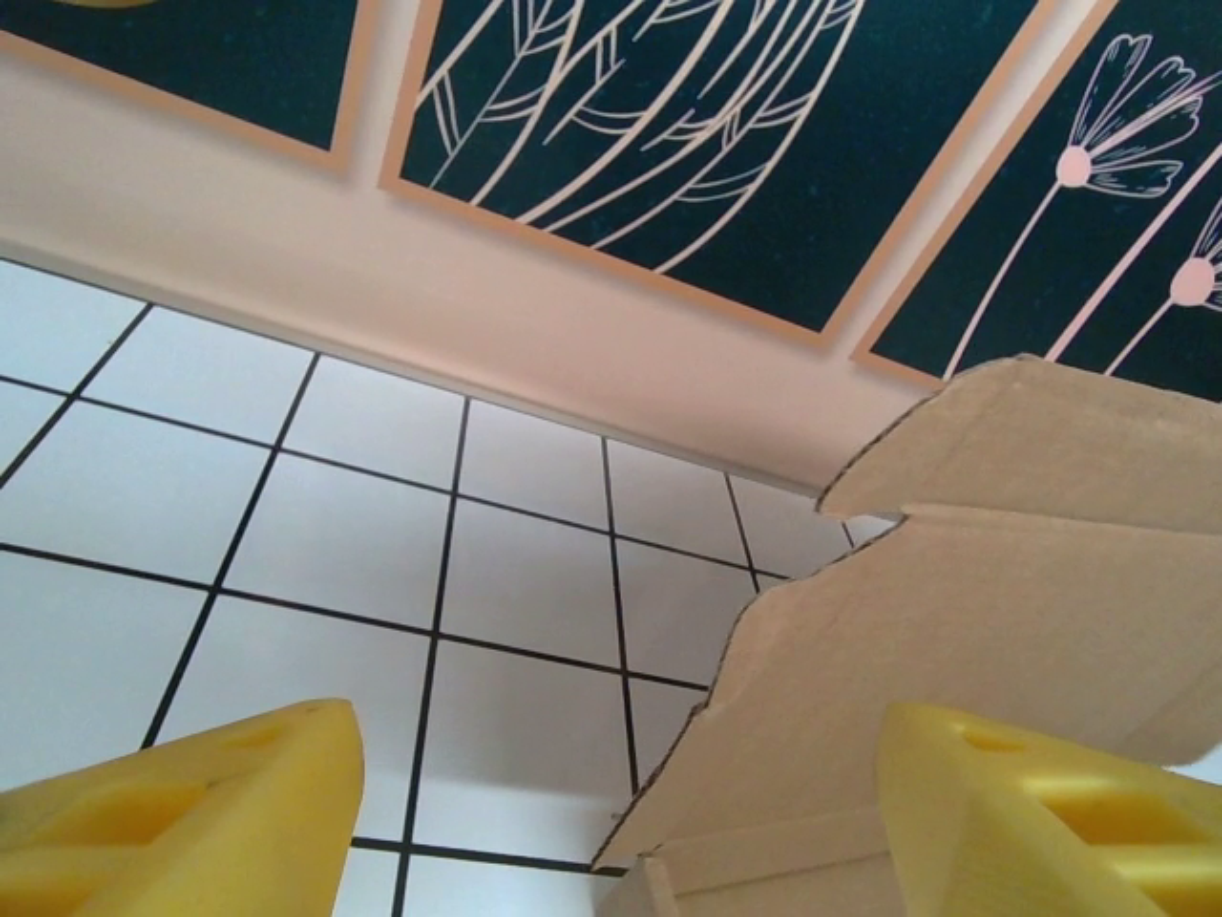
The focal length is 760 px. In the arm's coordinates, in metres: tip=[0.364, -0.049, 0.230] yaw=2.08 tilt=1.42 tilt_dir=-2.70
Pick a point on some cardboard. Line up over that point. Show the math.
Cardboard: pixel (1041, 593)
Where the gripper would land: below the image
Error right in the image ≈ 0.145 m
Error up in the image ≈ 0.100 m
Image right, in the arm's axes = (cos(yaw), sin(yaw)) = (cos(2.08), sin(2.08)) = (-0.487, 0.873)
Image up, in the arm's axes = (-sin(yaw), cos(yaw)) = (-0.873, -0.487)
Move = error right · image right + error up · image up = 0.145 · (-0.487, 0.873) + 0.100 · (-0.873, -0.487) = (-0.158, 0.078) m
New position = tip + move = (0.364, -0.049) + (-0.158, 0.078) = (0.206, 0.029) m
Distance to move = √((-0.158)² + 0.078²) = 0.176 m
Lined up to begin with (within 0.02 m)? 0.176 ≥ 0.02, so no
